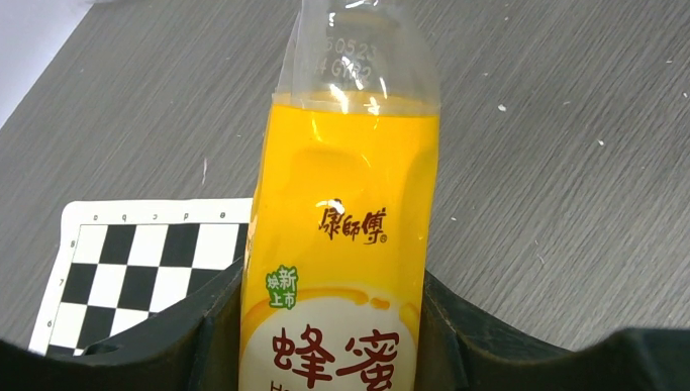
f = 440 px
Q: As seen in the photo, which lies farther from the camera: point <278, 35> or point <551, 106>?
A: Point <278, 35>.
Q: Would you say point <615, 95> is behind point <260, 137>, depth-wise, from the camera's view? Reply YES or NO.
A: NO.
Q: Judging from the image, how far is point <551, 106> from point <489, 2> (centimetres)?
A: Approx. 10 centimetres.
